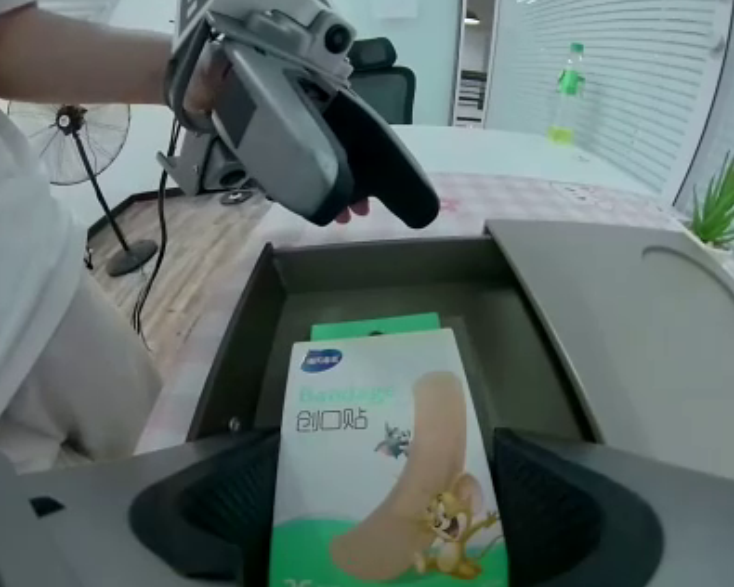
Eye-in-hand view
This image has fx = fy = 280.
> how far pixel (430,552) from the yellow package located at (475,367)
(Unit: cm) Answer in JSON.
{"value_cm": null}
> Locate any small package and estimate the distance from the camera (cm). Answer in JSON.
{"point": [381, 472], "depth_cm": 8.8}
